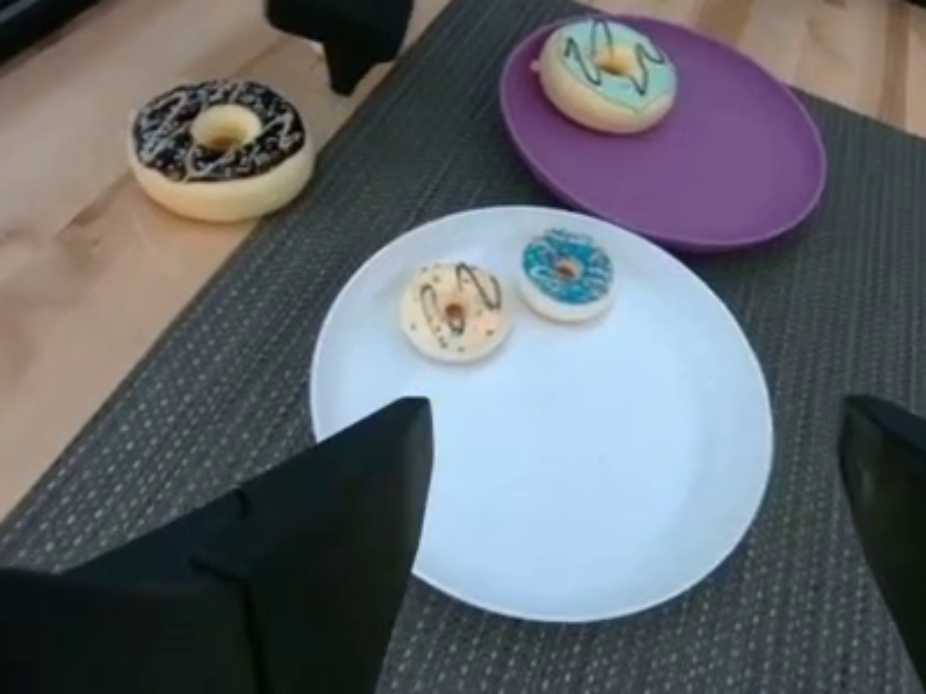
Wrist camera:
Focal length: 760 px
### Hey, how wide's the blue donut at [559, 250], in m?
0.042 m

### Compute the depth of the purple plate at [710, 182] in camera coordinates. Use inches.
17.5 in

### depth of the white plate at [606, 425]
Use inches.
13.2 in

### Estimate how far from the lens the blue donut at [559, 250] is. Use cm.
36.6 cm

